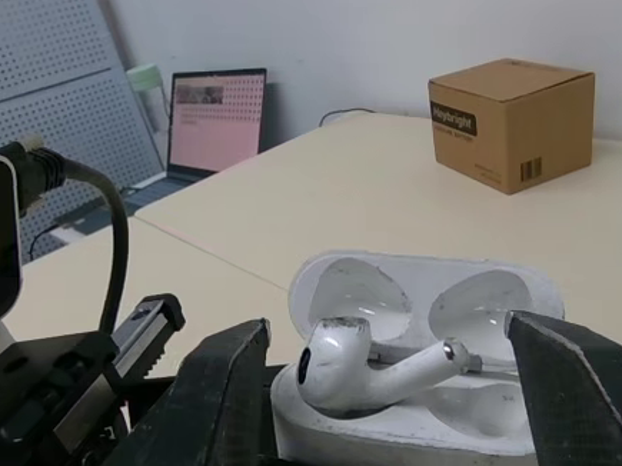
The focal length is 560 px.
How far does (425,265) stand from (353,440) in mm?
37

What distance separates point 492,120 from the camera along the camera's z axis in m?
0.530

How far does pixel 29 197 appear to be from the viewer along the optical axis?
137 mm

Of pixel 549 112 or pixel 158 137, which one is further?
pixel 158 137

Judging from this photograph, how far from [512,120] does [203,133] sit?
73.0cm

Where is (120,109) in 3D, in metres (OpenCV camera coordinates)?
(-0.432, -0.279, 1.331)

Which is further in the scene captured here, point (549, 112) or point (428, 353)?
point (549, 112)

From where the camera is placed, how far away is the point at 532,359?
8.5cm

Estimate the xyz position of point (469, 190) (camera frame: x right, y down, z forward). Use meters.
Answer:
(0.161, -0.042, 0.568)

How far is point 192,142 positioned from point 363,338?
43.24 inches

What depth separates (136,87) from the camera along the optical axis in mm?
1211

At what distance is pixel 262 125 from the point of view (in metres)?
1.020

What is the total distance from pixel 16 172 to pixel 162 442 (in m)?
0.089

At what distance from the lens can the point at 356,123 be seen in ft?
2.793

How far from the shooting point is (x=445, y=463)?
91mm

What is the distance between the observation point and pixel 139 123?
4.463 ft

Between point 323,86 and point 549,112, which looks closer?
point 549,112

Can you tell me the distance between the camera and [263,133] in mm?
1028

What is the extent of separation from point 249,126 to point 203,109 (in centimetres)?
14.1

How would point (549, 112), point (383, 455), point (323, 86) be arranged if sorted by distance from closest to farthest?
1. point (383, 455)
2. point (549, 112)
3. point (323, 86)

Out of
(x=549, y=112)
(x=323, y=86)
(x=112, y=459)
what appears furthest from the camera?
(x=323, y=86)

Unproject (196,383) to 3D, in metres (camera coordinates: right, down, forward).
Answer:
(-0.015, 0.020, 0.074)
